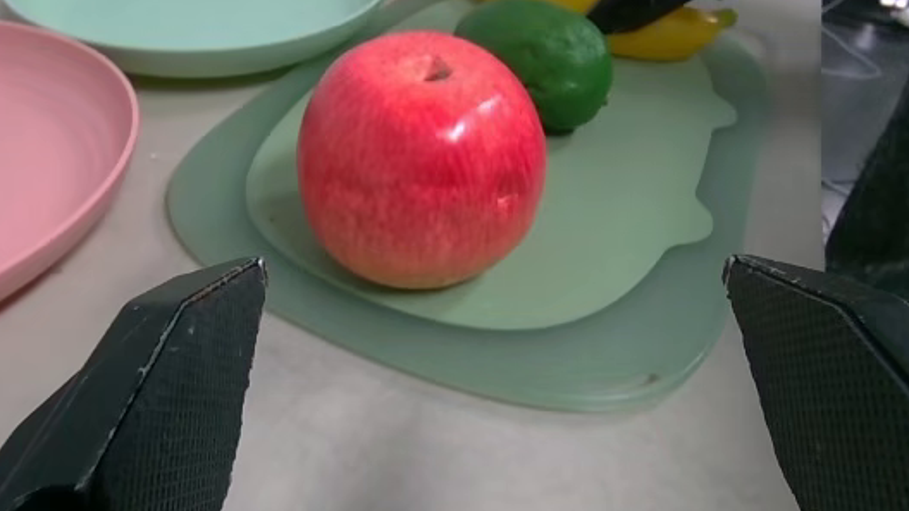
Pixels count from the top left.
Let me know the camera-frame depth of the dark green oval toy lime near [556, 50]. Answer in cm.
Close to 27.1 centimeters.

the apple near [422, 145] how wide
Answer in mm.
I'd put it at 72 millimeters.

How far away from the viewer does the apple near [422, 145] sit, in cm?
Approximately 18.0 centimeters.

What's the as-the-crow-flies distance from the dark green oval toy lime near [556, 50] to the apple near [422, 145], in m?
~0.115 meters

